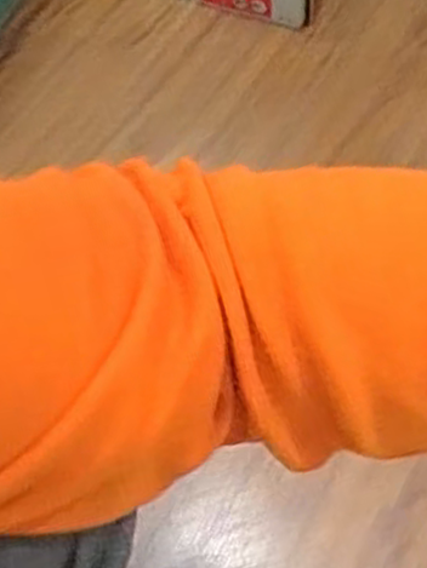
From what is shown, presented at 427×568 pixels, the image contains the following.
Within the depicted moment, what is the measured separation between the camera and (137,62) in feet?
3.171

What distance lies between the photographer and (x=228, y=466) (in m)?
0.719

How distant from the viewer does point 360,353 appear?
0.836ft

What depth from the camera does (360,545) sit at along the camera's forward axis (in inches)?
27.15

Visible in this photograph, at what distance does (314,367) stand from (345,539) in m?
0.469

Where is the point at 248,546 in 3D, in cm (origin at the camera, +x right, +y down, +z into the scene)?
(2.7, 20.0, 69.0)

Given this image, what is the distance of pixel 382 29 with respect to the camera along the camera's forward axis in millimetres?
972

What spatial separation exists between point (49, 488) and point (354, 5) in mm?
853

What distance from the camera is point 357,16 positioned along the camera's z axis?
3.213 ft

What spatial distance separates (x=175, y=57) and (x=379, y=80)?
22.6 cm

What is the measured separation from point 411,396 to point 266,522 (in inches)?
18.31

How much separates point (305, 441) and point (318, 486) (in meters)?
0.442

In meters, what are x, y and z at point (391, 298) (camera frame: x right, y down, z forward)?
(0.050, 0.004, 0.251)

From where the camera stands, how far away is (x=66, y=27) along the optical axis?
968 mm

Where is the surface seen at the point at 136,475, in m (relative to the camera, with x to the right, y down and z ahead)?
(-0.022, 0.055, 0.261)

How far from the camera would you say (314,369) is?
262 millimetres

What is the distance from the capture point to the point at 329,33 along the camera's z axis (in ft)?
3.160
